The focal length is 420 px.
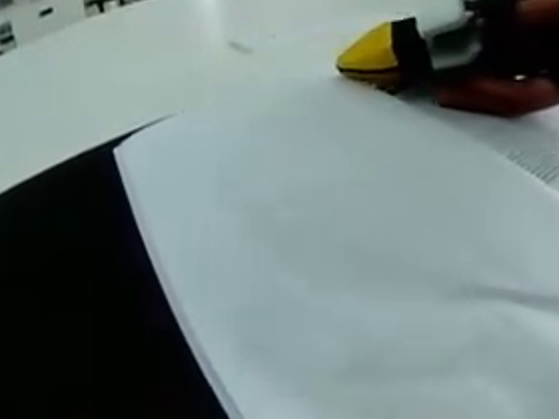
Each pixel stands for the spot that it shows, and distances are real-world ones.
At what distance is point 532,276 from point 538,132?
0.13 metres

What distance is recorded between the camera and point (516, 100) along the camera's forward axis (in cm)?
23.3

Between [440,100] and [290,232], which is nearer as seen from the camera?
[290,232]

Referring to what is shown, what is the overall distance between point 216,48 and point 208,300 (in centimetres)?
34.6

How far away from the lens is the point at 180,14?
0.63 metres

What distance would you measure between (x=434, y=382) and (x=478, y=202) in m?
0.10

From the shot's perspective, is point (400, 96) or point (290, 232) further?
point (400, 96)

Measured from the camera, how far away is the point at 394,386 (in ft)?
0.41

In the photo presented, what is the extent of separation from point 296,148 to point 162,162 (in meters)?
0.09

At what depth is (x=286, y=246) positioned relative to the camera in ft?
0.61

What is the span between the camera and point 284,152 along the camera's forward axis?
9.64 inches

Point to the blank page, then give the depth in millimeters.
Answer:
(392, 266), 167 millimeters

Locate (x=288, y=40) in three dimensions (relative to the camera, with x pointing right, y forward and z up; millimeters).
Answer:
(3, 436, 183)

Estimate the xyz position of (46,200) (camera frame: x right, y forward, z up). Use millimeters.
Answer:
(-155, 248, 9)

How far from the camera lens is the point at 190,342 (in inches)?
6.04

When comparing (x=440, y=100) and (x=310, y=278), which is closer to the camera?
(x=310, y=278)

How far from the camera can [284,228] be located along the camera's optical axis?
0.639 feet

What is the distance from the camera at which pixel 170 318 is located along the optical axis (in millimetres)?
164
